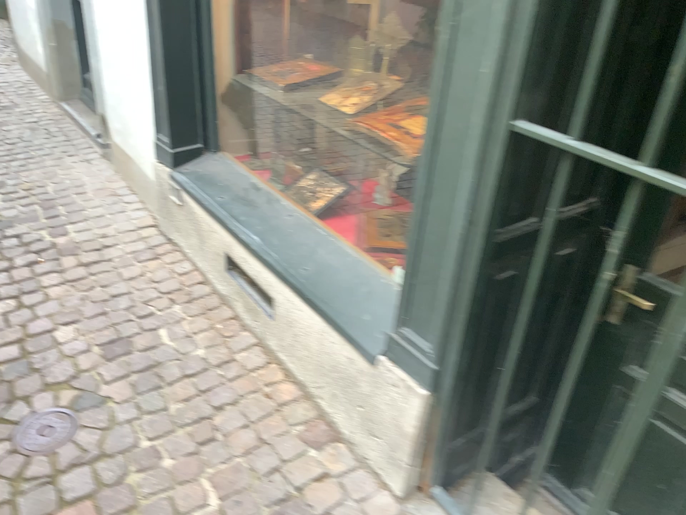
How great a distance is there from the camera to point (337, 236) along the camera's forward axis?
82.0 inches

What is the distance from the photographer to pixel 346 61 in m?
2.56

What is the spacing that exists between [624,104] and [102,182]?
2.78 m

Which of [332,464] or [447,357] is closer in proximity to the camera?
[447,357]

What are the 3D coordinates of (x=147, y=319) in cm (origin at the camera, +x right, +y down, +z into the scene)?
(-75, 24, 226)

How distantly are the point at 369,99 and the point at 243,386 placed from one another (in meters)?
1.13

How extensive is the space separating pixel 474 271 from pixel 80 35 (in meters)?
3.66

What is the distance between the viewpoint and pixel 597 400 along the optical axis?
179 centimetres

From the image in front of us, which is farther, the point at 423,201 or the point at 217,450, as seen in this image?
the point at 217,450

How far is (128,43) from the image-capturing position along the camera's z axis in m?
2.68

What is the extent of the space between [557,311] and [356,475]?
0.79m

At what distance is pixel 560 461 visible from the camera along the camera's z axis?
6.46ft

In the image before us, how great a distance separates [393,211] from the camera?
7.23 ft

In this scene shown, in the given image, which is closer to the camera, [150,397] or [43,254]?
[150,397]

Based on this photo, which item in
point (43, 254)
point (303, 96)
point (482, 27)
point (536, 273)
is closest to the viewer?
point (482, 27)

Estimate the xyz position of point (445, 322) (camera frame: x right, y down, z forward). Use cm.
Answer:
(26, 15, 135)

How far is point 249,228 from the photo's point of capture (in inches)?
82.5

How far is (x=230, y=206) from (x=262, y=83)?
522 mm

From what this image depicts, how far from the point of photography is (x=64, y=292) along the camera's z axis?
7.79ft

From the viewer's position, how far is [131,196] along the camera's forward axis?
124 inches

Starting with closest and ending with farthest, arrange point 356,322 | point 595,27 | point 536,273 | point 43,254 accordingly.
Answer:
point 595,27 → point 536,273 → point 356,322 → point 43,254

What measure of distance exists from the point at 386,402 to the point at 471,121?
79cm

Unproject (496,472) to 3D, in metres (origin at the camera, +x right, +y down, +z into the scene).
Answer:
(0.57, 0.76, 2.04)
